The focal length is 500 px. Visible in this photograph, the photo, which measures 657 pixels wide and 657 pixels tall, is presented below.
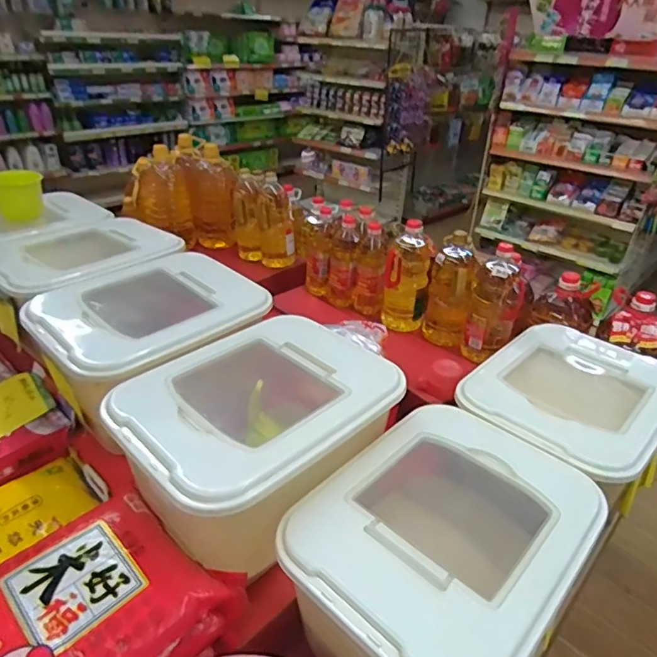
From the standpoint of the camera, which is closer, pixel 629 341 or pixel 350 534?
pixel 350 534

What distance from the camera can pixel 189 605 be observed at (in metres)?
0.69

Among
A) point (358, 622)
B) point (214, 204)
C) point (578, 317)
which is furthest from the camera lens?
point (214, 204)

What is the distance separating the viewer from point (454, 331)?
127.9cm

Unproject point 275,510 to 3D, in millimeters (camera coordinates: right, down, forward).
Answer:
(-93, 318, 882)

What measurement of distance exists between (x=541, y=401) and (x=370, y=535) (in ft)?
1.58

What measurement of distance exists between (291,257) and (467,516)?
108.2 centimetres

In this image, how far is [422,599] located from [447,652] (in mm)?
64

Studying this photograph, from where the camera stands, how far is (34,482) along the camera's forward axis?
1.01 meters

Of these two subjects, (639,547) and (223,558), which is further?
(639,547)

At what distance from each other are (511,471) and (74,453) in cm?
88.4

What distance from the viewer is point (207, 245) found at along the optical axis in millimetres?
1844

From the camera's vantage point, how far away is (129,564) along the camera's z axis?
0.71 m

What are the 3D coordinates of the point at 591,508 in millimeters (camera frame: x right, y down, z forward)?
(388, 265, 743)

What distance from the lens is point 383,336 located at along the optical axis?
3.758 feet

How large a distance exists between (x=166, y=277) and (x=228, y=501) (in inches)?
24.91

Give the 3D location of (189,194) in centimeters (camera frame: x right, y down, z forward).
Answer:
(-45.9, -44.2, 166.3)

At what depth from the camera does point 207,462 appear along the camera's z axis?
2.308 ft

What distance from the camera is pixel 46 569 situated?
0.69 metres

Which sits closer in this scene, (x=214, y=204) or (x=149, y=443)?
(x=149, y=443)

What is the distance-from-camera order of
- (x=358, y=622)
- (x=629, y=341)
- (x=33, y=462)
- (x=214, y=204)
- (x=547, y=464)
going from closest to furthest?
(x=358, y=622)
(x=547, y=464)
(x=33, y=462)
(x=629, y=341)
(x=214, y=204)

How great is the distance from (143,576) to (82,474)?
0.43 meters

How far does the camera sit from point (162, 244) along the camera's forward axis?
54.11 inches
